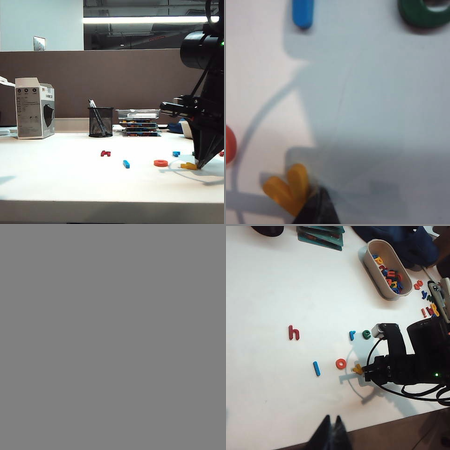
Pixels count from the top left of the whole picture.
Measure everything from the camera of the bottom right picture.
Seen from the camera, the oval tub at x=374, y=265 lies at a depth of 60.1 cm.
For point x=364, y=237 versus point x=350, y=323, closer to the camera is point x=350, y=323.
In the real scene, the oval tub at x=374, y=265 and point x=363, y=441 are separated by 103.6 cm, point to point.
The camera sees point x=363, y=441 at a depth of 124.2 cm.
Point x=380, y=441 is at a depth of 128.5 cm.
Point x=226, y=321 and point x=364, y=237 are 48.7 cm apart.
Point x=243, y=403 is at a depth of 38.0 cm.
